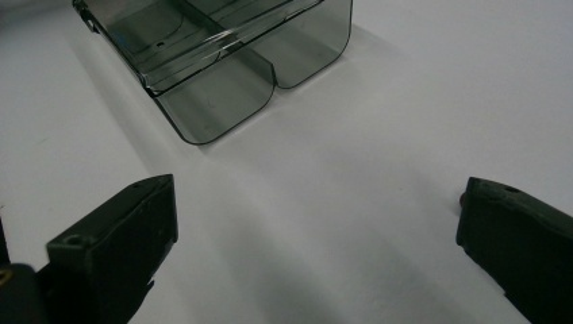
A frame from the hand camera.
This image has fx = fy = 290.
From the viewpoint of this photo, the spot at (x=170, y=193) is 3.2 inches away.
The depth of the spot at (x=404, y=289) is 4.4 inches.
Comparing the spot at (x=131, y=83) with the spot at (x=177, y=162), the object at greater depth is the spot at (x=131, y=83).
